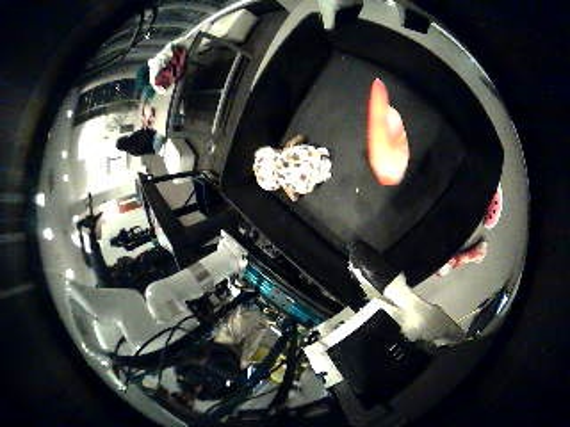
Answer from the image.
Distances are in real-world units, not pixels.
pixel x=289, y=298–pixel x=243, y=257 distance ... 20 centimeters
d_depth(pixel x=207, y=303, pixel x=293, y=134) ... 17 centimeters
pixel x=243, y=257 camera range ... 43 centimeters
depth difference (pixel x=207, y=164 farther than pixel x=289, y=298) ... 121 centimeters
